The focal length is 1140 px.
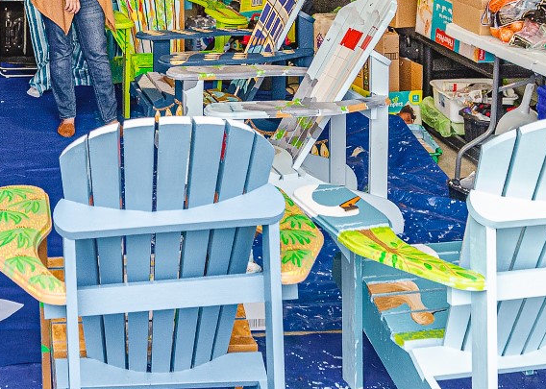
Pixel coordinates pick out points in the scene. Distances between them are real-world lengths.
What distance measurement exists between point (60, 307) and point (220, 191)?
0.45 metres

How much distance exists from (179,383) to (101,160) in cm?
62

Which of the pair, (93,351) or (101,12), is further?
(101,12)

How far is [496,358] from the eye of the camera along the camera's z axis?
2609 millimetres

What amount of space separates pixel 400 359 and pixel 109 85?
3.50 m

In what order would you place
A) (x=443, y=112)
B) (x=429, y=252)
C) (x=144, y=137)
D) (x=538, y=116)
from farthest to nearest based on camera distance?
(x=443, y=112)
(x=538, y=116)
(x=429, y=252)
(x=144, y=137)

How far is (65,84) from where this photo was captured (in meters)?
5.98

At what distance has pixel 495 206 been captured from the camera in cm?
252

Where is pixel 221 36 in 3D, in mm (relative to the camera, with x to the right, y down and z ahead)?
(-275, -851, 6068)

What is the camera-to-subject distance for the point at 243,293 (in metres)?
2.60

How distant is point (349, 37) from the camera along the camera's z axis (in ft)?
14.7

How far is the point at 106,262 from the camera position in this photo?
8.26 feet

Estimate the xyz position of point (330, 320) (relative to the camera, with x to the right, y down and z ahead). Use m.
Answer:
(0.18, 0.40, 3.68)

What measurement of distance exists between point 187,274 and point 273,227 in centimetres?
23

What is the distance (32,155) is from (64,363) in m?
3.02

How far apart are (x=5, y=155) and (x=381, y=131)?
2.16m

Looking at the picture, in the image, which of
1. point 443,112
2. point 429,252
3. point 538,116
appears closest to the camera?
point 429,252

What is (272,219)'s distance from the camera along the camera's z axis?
248 cm

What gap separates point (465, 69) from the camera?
20.1 feet

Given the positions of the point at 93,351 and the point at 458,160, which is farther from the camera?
the point at 458,160

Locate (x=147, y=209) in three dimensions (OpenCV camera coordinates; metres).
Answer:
(-0.27, 0.03, 2.47)

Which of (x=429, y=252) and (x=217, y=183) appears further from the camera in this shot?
(x=429, y=252)

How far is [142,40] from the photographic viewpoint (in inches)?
246
